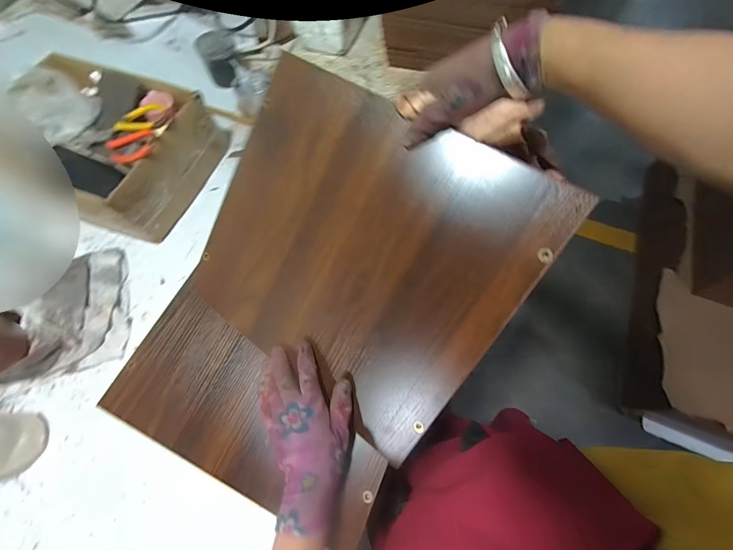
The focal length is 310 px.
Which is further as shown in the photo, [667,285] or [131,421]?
[667,285]

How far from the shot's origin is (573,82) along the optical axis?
0.24 metres

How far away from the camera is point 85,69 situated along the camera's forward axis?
0.58 metres

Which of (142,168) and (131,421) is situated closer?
(131,421)

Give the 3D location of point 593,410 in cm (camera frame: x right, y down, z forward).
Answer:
(83.2, 49.5, 114.0)

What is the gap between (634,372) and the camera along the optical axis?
1.18 meters

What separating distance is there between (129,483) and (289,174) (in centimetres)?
45.5

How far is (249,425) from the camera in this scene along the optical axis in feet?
1.30

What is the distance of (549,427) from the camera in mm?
1192

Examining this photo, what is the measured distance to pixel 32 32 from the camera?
81.8 cm

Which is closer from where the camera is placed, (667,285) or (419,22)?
(419,22)

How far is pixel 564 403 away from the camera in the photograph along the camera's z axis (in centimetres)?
117.7

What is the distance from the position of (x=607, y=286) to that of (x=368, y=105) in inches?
56.54

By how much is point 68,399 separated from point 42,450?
2.64 inches

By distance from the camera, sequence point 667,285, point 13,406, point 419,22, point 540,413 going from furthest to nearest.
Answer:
point 540,413 → point 667,285 → point 419,22 → point 13,406

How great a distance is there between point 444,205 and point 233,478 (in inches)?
15.83

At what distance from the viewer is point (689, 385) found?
897 mm

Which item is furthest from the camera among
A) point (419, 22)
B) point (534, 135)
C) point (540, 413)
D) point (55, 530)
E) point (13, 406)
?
point (540, 413)

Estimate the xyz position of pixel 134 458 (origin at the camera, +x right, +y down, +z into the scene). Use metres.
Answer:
(-0.315, 0.250, 0.423)

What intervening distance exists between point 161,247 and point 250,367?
0.30m

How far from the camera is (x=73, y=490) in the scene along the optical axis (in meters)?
0.41

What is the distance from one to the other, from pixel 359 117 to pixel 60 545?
644 mm

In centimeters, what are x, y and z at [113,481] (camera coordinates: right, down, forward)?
(-33.5, 27.3, 41.2)
